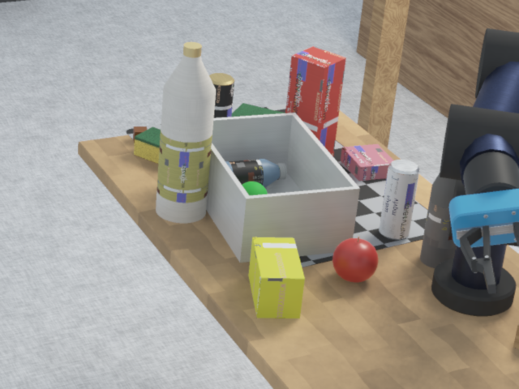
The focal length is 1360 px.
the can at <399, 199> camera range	2.31 meters
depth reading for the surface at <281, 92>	4.51 meters
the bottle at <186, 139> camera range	2.26 meters
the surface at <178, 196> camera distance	2.31 meters
